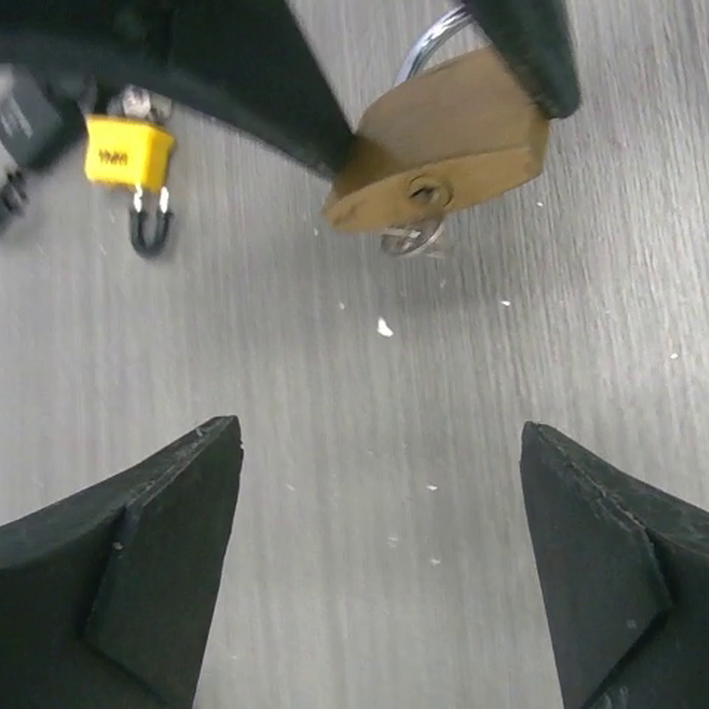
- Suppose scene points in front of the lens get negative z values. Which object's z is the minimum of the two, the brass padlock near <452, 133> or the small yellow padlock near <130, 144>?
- The small yellow padlock.
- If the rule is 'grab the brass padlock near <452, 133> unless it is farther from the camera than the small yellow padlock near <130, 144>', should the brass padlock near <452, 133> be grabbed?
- Yes.
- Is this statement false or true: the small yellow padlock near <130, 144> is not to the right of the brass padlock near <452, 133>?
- True.
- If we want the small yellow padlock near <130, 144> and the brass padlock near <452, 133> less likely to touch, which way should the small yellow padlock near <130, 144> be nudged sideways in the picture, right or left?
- Left.
